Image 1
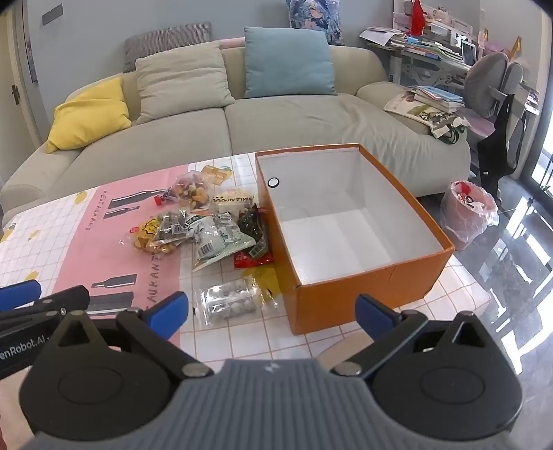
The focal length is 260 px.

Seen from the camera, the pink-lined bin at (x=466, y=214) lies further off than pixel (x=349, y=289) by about 50 cm.
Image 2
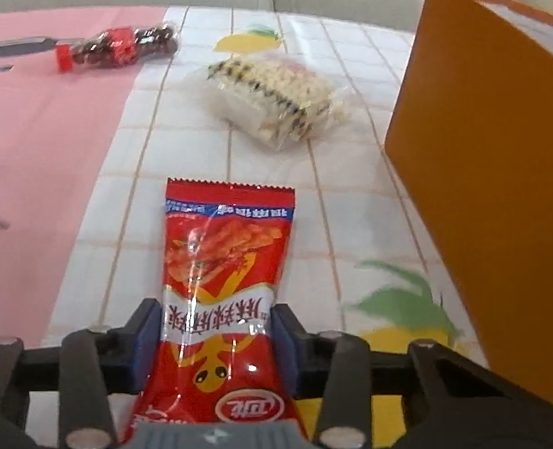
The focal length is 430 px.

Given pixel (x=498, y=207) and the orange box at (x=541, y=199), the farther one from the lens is pixel (x=498, y=207).
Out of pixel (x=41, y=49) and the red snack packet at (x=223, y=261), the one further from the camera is pixel (x=41, y=49).
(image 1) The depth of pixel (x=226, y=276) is 39 cm.
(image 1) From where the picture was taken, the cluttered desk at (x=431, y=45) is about 82 cm away.
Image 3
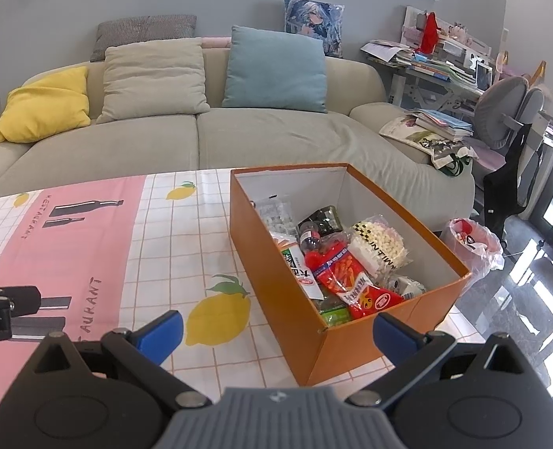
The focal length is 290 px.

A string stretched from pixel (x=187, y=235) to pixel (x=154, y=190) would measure 18 cm.
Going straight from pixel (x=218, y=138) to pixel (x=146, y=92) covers 42 cm.
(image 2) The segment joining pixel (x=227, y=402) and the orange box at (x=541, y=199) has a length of 13 cm.
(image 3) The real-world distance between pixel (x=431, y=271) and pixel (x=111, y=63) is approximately 131 cm.
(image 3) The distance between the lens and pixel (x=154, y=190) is 59 cm.
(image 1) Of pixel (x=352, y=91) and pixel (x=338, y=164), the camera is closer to pixel (x=338, y=164).
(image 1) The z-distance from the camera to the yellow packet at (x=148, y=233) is 42 cm.
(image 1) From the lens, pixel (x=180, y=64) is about 95 cm away.
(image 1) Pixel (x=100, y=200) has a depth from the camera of 57 cm.
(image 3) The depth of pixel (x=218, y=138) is 85 cm.
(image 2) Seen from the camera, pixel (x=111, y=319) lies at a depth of 16 cm.
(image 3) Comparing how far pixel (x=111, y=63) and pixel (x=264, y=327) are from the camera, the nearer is pixel (x=264, y=327).
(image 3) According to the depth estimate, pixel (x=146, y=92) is 96 cm from the camera.
